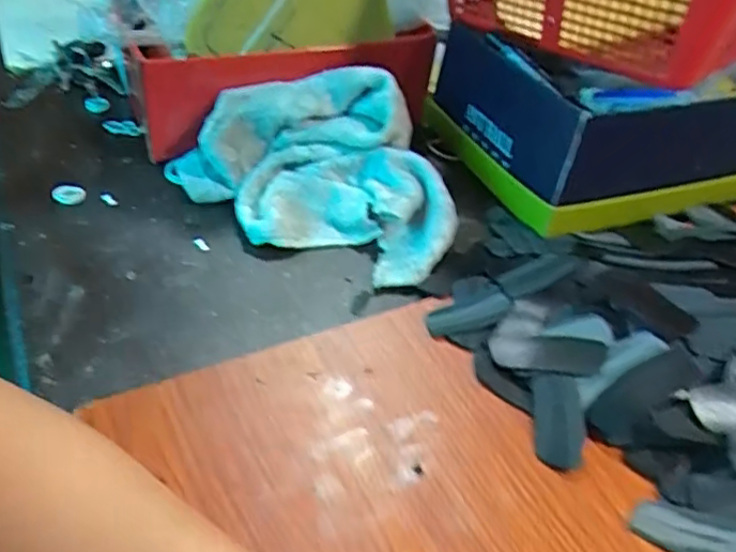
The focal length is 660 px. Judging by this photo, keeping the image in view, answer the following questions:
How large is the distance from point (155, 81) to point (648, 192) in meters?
0.44

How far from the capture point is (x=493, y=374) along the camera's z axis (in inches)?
16.56

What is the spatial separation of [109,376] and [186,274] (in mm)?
103

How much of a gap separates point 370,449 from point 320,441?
29 millimetres

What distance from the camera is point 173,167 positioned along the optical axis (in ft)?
1.88

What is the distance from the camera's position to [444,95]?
669 millimetres

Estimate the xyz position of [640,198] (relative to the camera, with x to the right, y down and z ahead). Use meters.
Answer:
(0.228, -0.065, 0.570)

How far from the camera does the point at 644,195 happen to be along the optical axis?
0.57 meters

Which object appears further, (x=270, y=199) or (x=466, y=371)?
(x=270, y=199)

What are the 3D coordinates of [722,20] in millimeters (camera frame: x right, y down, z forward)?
(245, -177, 473)

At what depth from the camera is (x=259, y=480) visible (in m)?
0.34

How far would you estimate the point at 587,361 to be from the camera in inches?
16.44

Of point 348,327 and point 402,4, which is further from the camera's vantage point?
point 402,4

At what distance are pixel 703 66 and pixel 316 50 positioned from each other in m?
0.31

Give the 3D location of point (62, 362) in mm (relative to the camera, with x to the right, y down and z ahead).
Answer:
(-191, 54, 400)

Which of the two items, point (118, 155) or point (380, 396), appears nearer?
point (380, 396)

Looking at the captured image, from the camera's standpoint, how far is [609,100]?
55.6 centimetres

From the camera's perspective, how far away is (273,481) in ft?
1.14

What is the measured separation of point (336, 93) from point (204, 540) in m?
0.40

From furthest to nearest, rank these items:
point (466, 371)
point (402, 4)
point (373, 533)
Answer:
point (402, 4) > point (466, 371) > point (373, 533)

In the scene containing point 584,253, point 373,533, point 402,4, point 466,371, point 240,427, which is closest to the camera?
point 373,533

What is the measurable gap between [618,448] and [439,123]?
402 mm

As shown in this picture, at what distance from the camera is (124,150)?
62.6 centimetres
